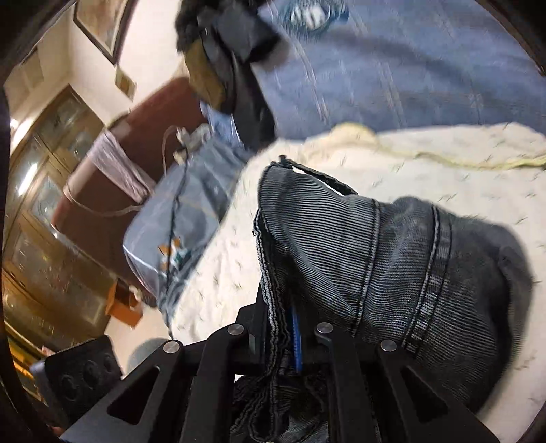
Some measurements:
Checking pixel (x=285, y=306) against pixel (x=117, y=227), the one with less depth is pixel (x=285, y=306).
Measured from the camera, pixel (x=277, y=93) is 42.8cm away.
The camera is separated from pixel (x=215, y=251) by 41.9cm.
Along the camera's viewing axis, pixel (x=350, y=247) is 9.5cm out.
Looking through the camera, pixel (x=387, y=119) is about 31.4cm away.
